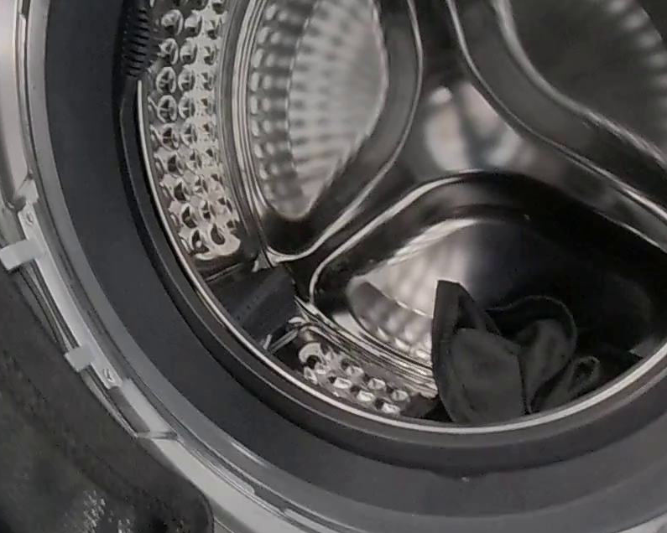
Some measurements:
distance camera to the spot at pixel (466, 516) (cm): 15.4
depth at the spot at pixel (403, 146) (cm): 40.8
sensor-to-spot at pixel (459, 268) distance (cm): 43.6
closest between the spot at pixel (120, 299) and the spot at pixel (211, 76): spot at pixel (120, 299)
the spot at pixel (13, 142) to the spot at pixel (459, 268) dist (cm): 38.0
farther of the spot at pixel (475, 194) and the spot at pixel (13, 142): spot at pixel (475, 194)
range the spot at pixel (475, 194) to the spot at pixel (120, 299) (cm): 30.7
